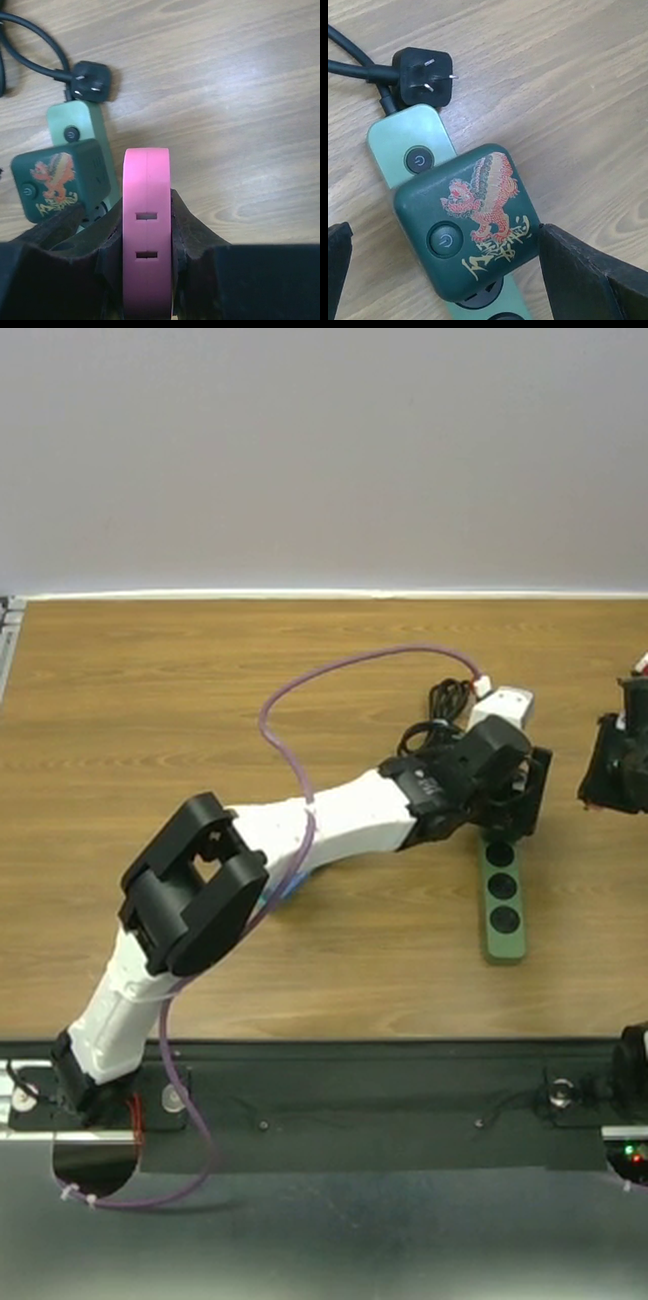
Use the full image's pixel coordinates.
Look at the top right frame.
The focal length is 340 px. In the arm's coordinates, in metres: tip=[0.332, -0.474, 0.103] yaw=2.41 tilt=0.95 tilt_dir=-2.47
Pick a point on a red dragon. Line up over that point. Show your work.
Red dragon: at (495, 191)
Going straight down, the gripper lands at: (444, 230)
Gap right in the picture ≈ 0.021 m
Gap up in the picture ≈ 0.017 m
Picture right, in the arm's axes = (cos(yaw), sin(yaw)) = (cos(2.41), sin(2.41)) = (-0.744, 0.668)
Picture up, in the arm's axes = (-sin(yaw), cos(yaw)) = (-0.668, -0.744)
Move = gap right * picture right + gap up * picture up = 0.021 * (-0.744, 0.668) + 0.017 * (-0.668, -0.744) = (-0.027, 0.001) m
New position = tip + move = (0.332, -0.474) + (-0.027, 0.001) = (0.305, -0.473) m
Length of the move = sqrt((-0.027)^2 + 0.001^2) = 0.027 m
Lined up to begin with (within 0.02 m)? 0.027 >= 0.02, so no
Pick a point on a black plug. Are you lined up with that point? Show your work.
Black plug: at (425, 75)
Going straight down, the gripper lands at: (444, 230)
Gap right in the picture ≈ 0.000 m
Gap up in the picture ≈ 0.090 m
Picture right, in the arm's axes = (cos(yaw), sin(yaw)) = (cos(2.41), sin(2.41)) = (-0.744, 0.668)
Picture up, in the arm's axes = (-sin(yaw), cos(yaw)) = (-0.668, -0.744)
Move = gap right * picture right + gap up * picture up = 0.000 * (-0.744, 0.668) + 0.090 * (-0.668, -0.744) = (-0.060, -0.067) m
New position = tip + move = (0.332, -0.474) + (-0.060, -0.067) = (0.272, -0.541) m
Length of the move = sqrt((-0.060)^2 + (-0.067)^2) = 0.090 m
Lined up (within 0.02 m)? 0.090 >= 0.02, so no
